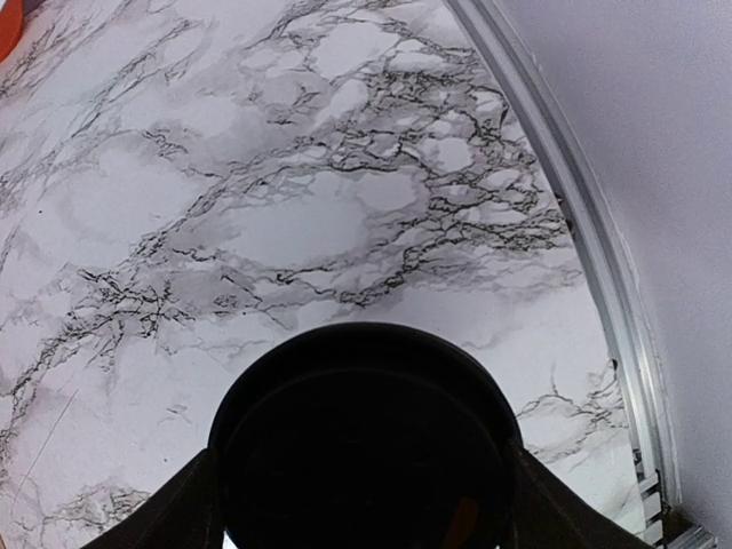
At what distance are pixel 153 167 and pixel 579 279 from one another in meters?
0.270

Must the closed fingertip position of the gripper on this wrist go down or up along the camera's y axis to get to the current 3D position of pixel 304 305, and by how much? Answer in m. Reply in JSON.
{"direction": "up", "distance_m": 0.033}

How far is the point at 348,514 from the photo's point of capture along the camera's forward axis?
0.081 meters

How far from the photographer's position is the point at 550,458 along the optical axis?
192mm

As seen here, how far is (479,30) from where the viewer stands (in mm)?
227

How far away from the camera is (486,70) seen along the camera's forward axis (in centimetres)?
22.2

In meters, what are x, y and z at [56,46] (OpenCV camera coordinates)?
(-0.279, -0.209, 0.251)

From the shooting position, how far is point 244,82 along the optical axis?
0.229 m

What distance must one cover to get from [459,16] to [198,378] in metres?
0.289

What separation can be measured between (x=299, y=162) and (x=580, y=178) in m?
0.172

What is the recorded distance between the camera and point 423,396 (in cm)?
8.5

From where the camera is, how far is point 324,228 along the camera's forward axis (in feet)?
0.705

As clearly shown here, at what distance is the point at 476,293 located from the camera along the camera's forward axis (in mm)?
206

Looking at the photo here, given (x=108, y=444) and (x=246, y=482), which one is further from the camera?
(x=108, y=444)

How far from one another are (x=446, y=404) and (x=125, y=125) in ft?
0.887

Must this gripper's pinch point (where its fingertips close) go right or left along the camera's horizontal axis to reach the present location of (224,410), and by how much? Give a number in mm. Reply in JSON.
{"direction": "left", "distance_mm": 34}

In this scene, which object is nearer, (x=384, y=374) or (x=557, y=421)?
(x=384, y=374)

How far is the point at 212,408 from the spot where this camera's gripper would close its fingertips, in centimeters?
14.4

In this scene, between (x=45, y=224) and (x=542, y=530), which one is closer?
(x=542, y=530)

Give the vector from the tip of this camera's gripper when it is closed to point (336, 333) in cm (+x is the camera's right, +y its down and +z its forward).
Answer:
(-0.6, -3.7, 0.1)

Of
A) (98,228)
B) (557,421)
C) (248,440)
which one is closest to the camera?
(248,440)

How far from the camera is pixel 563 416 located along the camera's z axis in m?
0.195

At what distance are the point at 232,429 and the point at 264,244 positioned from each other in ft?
0.457

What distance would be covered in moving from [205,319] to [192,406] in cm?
5.2

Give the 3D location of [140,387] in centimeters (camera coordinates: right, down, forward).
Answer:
(-13.3, 7.1, 21.1)

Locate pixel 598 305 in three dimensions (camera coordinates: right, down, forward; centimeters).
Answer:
(14.3, 2.1, 20.3)

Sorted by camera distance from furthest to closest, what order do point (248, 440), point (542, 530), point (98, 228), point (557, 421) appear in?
point (98, 228) > point (557, 421) > point (248, 440) > point (542, 530)
